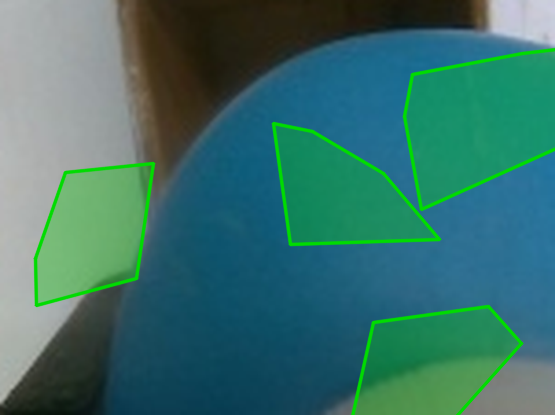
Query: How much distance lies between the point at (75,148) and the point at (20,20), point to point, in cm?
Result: 6.8
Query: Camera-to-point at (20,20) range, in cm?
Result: 41.2
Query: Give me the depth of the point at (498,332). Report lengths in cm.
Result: 7.6
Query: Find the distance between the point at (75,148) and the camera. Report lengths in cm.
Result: 41.6
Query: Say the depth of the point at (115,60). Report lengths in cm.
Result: 41.0
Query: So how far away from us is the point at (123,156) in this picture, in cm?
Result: 41.4
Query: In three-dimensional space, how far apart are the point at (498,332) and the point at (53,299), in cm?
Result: 37.8
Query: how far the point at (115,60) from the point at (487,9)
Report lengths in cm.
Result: 23.6
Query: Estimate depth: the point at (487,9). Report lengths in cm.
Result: 22.0
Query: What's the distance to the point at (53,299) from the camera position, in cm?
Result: 42.5
